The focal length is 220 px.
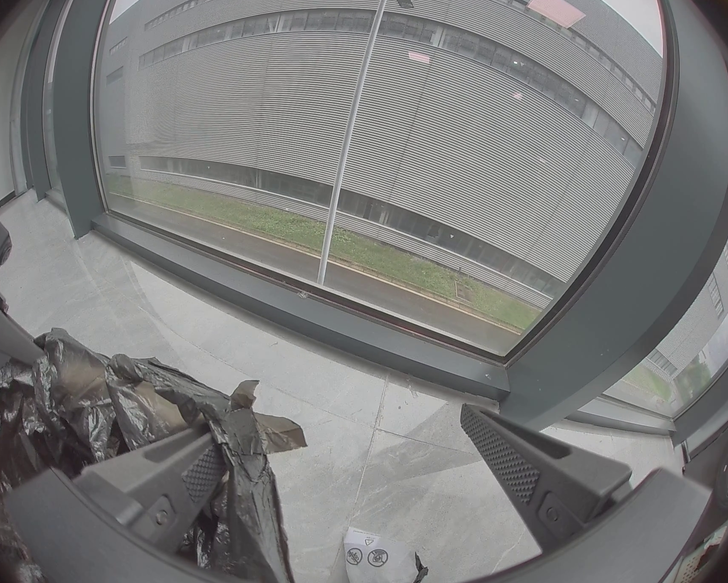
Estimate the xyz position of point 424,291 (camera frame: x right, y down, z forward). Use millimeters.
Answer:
(113, -1, 405)

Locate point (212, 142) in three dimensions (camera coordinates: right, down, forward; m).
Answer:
(-0.284, -0.288, 0.315)

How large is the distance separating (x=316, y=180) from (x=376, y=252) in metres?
0.159

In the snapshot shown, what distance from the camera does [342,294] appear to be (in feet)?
1.467

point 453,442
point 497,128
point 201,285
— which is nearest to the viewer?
point 497,128

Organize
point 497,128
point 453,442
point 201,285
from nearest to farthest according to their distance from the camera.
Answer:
1. point 497,128
2. point 453,442
3. point 201,285

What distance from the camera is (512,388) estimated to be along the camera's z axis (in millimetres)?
366

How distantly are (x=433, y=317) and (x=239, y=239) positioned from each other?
444mm

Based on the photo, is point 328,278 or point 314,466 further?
point 328,278

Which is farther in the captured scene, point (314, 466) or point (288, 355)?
point (288, 355)

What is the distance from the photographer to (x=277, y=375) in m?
0.340

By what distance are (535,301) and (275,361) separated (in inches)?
19.40

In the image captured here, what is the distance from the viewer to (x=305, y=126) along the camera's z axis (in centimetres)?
28.4

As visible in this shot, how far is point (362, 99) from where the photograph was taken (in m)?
0.249

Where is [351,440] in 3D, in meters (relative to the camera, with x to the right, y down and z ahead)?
(-0.018, 0.226, 0.292)

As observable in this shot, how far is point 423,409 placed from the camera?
1.162 ft

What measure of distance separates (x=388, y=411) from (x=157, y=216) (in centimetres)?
74.3

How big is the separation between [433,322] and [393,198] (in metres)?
0.255

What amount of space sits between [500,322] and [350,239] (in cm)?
33.6

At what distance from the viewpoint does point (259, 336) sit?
0.385 m

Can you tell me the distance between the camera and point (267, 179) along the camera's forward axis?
13.66 inches

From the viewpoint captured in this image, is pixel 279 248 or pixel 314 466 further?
pixel 279 248

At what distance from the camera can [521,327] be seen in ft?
1.285
